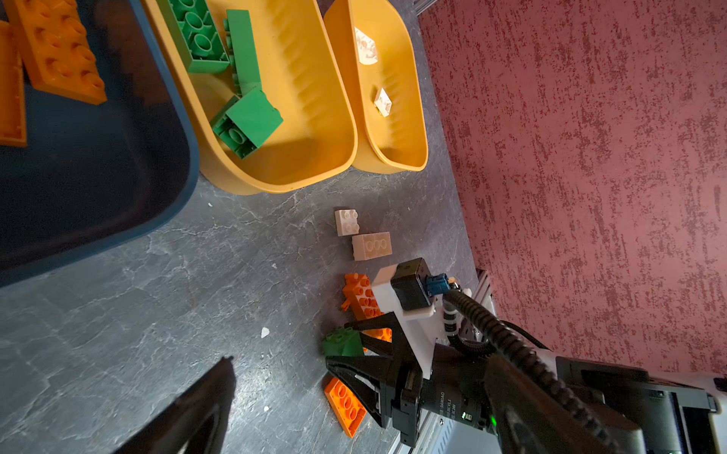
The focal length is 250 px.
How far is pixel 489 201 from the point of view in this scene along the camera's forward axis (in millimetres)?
714

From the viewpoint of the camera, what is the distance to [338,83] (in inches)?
10.90

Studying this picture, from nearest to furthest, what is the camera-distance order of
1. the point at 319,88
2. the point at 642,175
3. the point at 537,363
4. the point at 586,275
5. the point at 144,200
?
the point at 537,363, the point at 144,200, the point at 319,88, the point at 642,175, the point at 586,275

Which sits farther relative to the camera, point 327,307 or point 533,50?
point 533,50

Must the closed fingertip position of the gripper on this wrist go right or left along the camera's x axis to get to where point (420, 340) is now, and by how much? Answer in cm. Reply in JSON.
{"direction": "right", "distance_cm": 5.2}

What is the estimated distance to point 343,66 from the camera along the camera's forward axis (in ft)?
1.065

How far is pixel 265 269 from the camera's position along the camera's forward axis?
0.255 m

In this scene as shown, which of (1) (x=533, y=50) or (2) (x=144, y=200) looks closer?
(2) (x=144, y=200)

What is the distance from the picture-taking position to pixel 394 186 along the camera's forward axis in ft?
1.500

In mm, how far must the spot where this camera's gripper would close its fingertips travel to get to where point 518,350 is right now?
74

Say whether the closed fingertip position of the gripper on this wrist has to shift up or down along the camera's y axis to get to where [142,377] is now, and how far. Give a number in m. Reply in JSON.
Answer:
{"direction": "down", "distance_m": 0.048}

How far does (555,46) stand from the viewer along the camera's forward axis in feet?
1.811

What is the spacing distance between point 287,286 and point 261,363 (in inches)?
2.74

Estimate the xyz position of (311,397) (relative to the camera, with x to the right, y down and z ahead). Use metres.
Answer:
(-0.052, 0.173, 0.273)

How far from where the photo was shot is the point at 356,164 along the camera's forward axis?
0.358 meters

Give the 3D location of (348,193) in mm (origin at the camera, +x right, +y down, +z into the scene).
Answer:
(-17, -42, 362)

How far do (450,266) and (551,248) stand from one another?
298mm

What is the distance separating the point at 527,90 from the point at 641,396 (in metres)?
0.616

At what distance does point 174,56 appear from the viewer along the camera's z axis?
0.158 metres

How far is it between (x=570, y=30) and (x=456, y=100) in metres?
0.249

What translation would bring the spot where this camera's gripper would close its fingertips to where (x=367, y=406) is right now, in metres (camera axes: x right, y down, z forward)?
(0.007, 0.117, 0.155)

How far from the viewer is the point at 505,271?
0.743m

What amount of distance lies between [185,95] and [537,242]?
783 millimetres

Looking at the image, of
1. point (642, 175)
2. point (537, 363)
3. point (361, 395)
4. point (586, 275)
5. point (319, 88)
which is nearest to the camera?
point (537, 363)

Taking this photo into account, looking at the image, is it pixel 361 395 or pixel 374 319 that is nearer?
pixel 361 395

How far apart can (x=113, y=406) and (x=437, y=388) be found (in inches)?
9.35

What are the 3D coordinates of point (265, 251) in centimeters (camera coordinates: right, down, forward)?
(-9.6, 2.5, 25.7)
